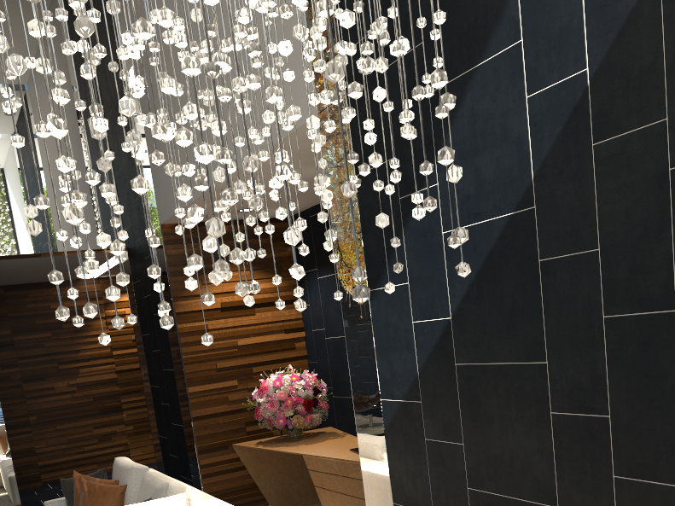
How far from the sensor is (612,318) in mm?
2467

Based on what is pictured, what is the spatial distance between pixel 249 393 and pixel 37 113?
354 centimetres

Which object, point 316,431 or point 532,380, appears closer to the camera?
point 532,380

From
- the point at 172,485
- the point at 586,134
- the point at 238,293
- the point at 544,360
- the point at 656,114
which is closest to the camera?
the point at 238,293

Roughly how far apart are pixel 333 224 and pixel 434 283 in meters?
0.94

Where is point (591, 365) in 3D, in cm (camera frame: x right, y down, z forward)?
(88, 38, 254)

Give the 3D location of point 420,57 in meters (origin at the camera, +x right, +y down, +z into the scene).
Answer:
(0.34, -0.77, 3.35)

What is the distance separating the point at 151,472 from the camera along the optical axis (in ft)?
16.4

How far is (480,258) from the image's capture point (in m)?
3.04

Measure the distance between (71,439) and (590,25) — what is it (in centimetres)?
950

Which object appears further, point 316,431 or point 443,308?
point 316,431

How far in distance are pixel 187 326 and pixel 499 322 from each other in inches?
176

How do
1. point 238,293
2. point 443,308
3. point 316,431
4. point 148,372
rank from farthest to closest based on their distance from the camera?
point 148,372, point 316,431, point 443,308, point 238,293

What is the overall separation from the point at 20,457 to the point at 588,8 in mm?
9629

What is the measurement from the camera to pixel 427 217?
3347 mm

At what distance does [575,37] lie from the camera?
262 centimetres

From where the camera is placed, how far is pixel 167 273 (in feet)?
22.7

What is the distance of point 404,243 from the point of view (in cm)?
351

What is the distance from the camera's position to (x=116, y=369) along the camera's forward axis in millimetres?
10678

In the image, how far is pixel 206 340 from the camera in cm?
220

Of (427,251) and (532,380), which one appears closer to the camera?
(532,380)

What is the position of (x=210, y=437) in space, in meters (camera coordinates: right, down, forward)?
(-1.22, 1.72, 6.84)

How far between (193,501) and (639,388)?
261cm
